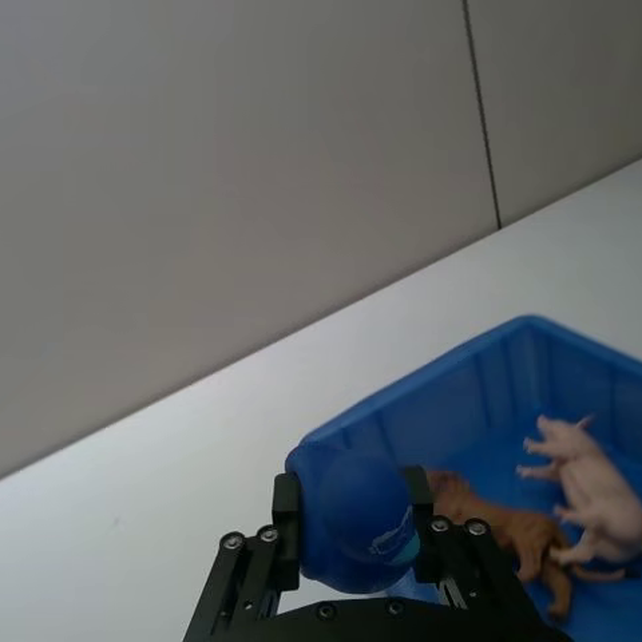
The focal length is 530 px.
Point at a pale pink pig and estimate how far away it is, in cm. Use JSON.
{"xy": [606, 507], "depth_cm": 25.0}
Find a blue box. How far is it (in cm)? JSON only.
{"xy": [460, 415], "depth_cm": 33.6}
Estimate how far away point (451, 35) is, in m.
0.545
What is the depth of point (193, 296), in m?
0.514
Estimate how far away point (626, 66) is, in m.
0.651
